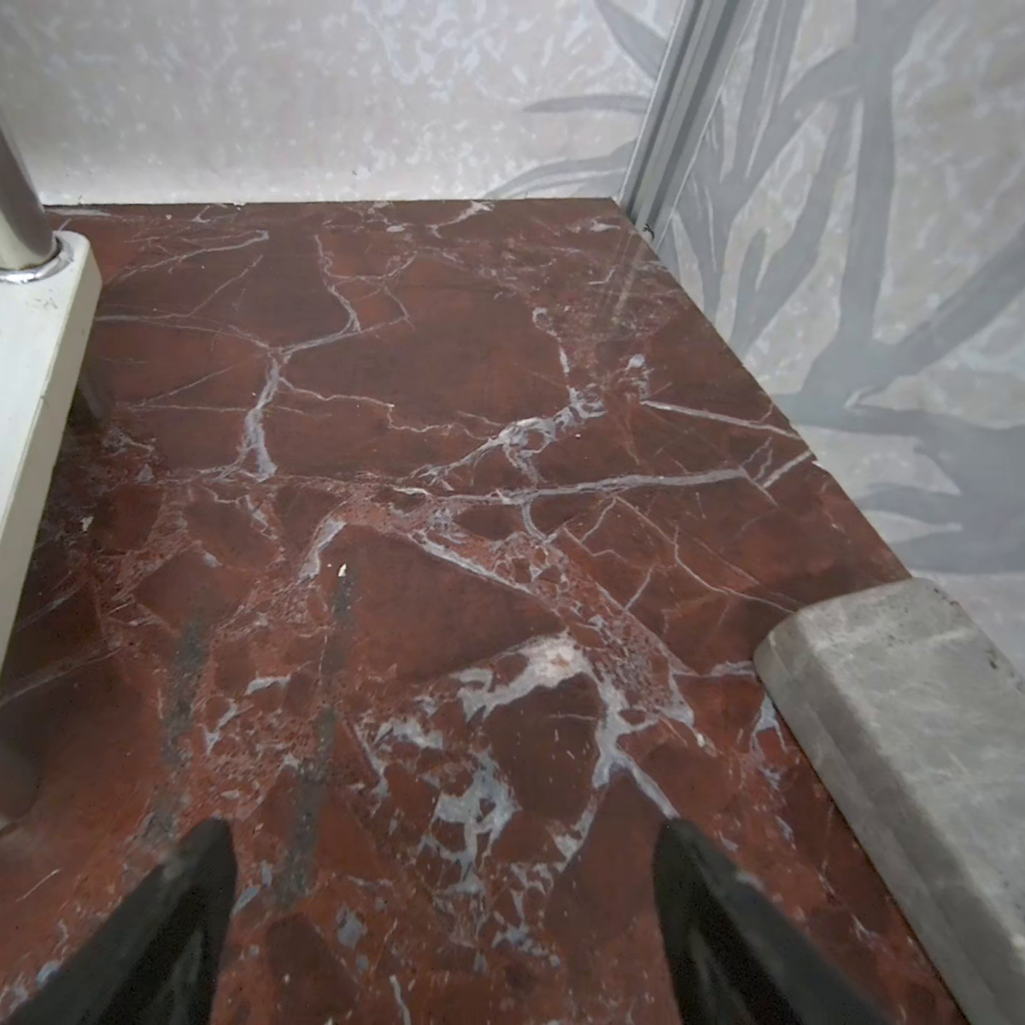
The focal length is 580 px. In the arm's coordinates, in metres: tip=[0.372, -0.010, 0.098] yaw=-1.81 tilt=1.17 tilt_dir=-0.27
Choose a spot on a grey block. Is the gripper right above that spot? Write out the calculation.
Grey block: at (951, 781)
Where the gripper would land: (404, 926)
Offset right in the picture ≈ 0.156 m
Offset up in the picture ≈ 0.030 m
Picture right, in the arm's axes = (cos(yaw), sin(yaw)) = (cos(-1.81), sin(-1.81)) = (-0.237, -0.972)
Picture up, in the arm's axes = (-sin(yaw), cos(yaw)) = (0.972, -0.237)
Move = offset right × picture right + offset up × picture up = 0.156 × (-0.237, -0.972) + 0.030 × (0.972, -0.237) = (-0.008, -0.159) m
Target = tip + move = (0.372, -0.010) + (-0.008, -0.159) = (0.364, -0.169) m
Length of the move = √((-0.008)² + (-0.159)²) = 0.159 m
Lined up (within 0.02 m)? 0.159 ≥ 0.02, so no
